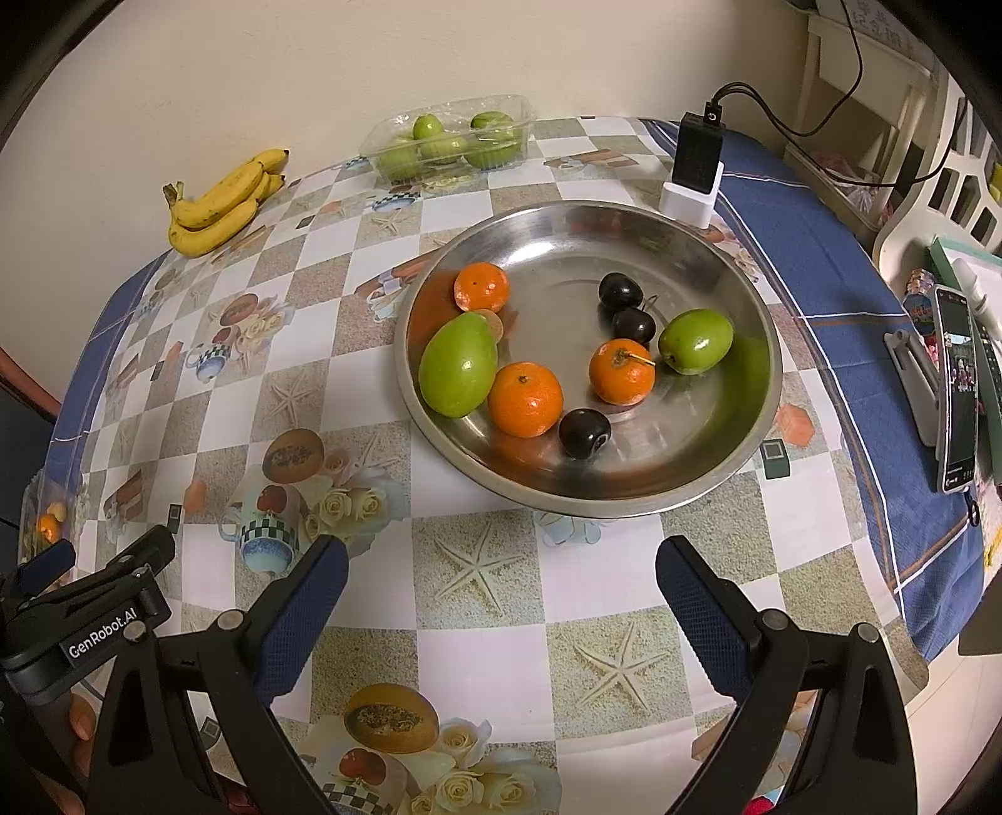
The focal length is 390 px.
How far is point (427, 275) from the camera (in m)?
0.239
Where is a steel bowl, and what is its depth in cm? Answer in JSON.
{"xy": [680, 442], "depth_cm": 20.4}
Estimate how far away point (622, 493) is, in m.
0.180
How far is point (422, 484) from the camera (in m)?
0.214
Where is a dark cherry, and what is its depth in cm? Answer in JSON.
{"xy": [631, 323], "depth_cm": 21.8}
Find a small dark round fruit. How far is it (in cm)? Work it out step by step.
Pixel: (582, 431)
Edges: (564, 450), (601, 413)
Size in the image = sqrt((601 - 564)**2 + (450 - 413)**2) = 52 px
True size ~ 2.7 cm
Distance from the camera = focal length * true size / size in the image = 390 * 2.7 / 52 = 20.2 cm
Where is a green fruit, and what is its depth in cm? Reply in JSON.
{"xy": [697, 338], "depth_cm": 19.4}
